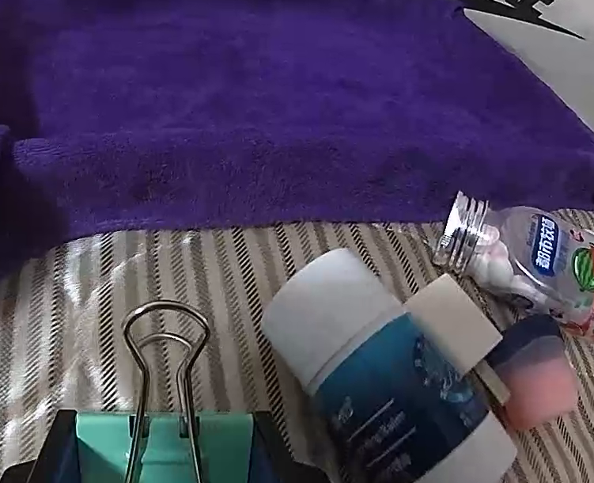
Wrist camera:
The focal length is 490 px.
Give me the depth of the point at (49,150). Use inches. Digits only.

5.1

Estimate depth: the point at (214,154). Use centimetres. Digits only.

15.2

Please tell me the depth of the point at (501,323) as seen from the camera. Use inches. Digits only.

7.2

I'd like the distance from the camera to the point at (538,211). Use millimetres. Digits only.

177

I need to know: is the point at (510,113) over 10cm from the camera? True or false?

true

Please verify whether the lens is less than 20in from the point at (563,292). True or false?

true

